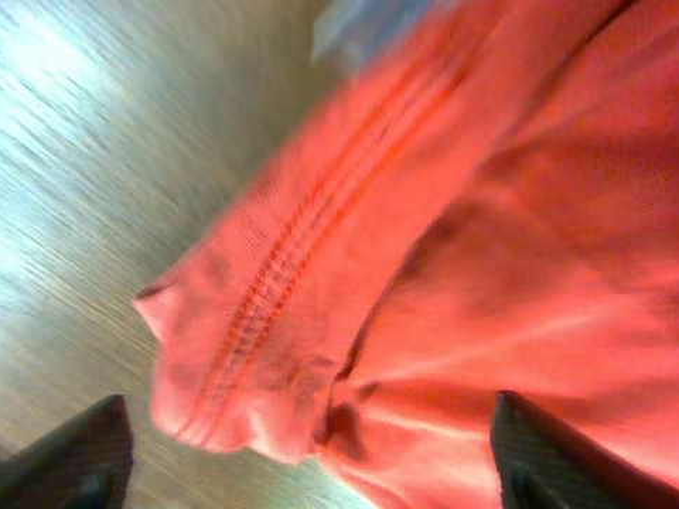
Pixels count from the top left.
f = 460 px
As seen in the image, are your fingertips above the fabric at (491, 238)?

no

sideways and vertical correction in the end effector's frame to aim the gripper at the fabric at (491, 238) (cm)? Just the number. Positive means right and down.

(4.2, -2.8)

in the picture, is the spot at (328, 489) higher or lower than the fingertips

lower

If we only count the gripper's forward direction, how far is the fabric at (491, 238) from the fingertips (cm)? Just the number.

2.9

